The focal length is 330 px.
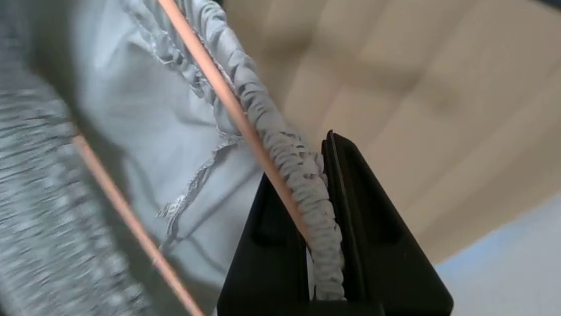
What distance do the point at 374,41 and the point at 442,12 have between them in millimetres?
96

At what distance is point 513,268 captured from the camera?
0.735 metres

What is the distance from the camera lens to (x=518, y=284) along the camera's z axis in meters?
0.731

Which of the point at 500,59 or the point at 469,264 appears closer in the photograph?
the point at 500,59

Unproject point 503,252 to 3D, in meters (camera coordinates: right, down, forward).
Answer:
(0.530, 0.225, 0.750)

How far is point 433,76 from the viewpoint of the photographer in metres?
0.534

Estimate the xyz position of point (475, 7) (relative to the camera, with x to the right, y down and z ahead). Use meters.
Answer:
(0.268, -0.207, 0.433)

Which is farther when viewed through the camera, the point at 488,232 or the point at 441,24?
the point at 488,232

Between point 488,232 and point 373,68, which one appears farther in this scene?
point 488,232

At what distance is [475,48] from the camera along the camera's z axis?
492mm

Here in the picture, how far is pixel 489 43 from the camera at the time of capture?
1.589 ft

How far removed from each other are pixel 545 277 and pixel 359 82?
61.0 cm

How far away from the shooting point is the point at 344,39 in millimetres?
465

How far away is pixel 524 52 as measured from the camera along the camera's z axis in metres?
0.496

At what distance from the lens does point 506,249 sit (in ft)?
2.443

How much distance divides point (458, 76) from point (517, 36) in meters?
0.096

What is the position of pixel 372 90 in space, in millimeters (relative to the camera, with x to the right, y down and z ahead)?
(158, -116, 551)

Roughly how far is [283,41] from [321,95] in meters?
0.129

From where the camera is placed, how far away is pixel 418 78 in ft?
1.760

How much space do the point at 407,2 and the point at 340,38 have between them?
9.8 centimetres

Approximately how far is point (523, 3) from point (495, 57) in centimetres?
9.1
